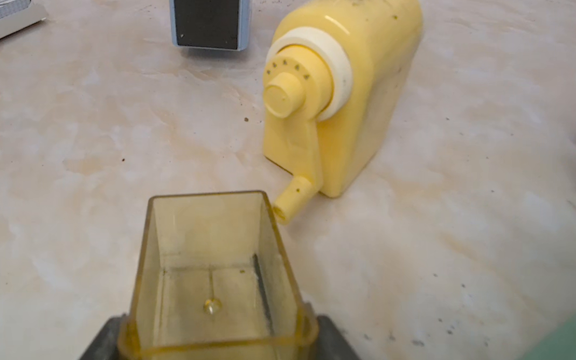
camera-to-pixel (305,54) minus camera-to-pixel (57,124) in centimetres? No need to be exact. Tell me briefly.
Around -6 centimeters, I think.
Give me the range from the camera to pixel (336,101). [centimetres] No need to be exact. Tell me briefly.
Looks like 14 centimeters.
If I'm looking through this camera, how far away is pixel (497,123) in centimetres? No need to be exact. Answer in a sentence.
I'd estimate 25 centimeters.
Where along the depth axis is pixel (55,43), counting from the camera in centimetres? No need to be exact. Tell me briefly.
Looks like 26 centimeters.
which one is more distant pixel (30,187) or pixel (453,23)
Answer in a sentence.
Pixel (453,23) is deeper.
